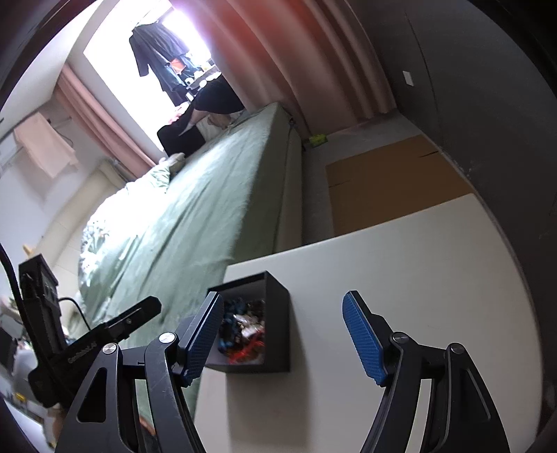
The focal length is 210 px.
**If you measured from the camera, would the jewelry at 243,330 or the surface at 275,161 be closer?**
The jewelry at 243,330

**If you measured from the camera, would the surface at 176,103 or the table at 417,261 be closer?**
The table at 417,261

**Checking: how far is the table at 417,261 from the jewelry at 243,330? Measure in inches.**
9.0 inches

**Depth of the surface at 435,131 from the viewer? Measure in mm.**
820 millimeters

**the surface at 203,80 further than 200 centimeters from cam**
No

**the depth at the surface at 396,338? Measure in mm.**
69 millimeters

